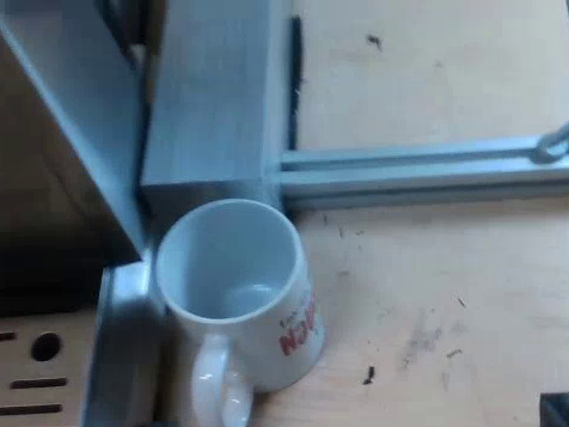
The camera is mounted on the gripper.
If the robot picked up the white mug, it would carry it to the drip tray near [47, 389] by moving it to the left in the frame.
Along the image's vertical axis, the drip tray near [47, 389] is displaced from the white mug in this direction: down.
